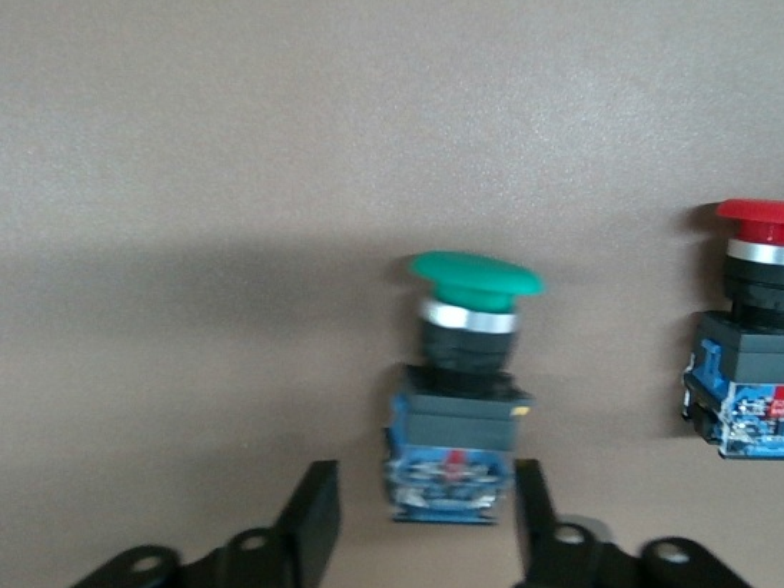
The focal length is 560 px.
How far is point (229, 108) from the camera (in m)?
0.17
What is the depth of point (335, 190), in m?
0.17
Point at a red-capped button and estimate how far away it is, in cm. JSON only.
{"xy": [774, 222], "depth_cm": 15.2}
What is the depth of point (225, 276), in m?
0.17
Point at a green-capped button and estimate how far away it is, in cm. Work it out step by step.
Position in the image: (472, 282)
Edges: (411, 270), (532, 294)
Span in pixels = √((532 − 411)² + (294 − 270)²) = 123 px
True span ≈ 3.6 cm
Distance = focal length × true span ÷ span in pixels = 560 × 3.6 ÷ 123 = 16.4 cm
